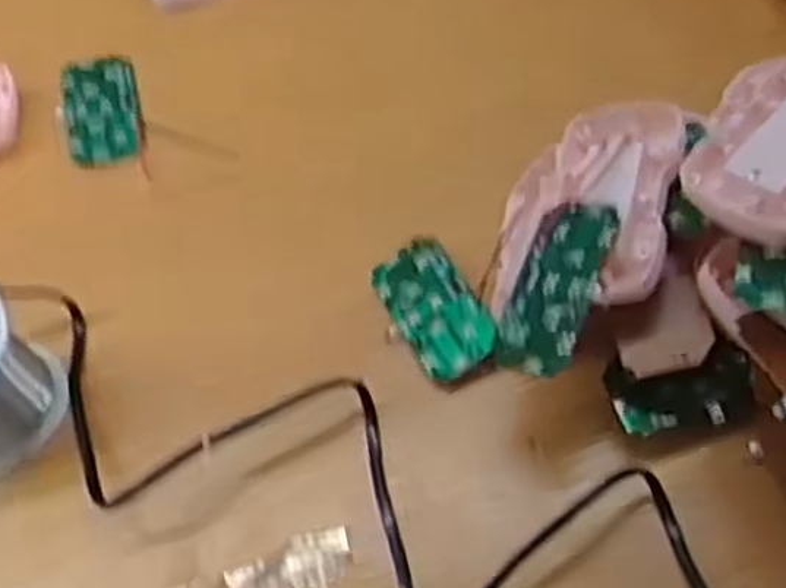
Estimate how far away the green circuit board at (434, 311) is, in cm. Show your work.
Edges: (398, 250), (481, 369)
Physical size ≈ 6.7 cm
Apparent size = √((481 − 398)² + (369 − 250)²) = 145 px
Focal length ≈ 1020 px
Depth = focal length × physical size ÷ apparent size = 1020 × 6.7 ÷ 145 = 47.1 cm
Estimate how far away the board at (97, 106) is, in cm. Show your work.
Edges: (104, 57), (103, 168)
Physical size ≈ 6.0 cm
Apparent size = √((104 − 103)² + (168 − 57)²) = 111 px
Depth = focal length × physical size ÷ apparent size = 1020 × 6.0 ÷ 111 = 55.1 cm
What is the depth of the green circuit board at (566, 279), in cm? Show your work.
Edges: (596, 204), (521, 371)
Physical size ≈ 7.3 cm
Apparent size = √((596 − 521)² + (371 − 204)²) = 183 px
Depth = focal length × physical size ÷ apparent size = 1020 × 7.3 ÷ 183 = 40.7 cm
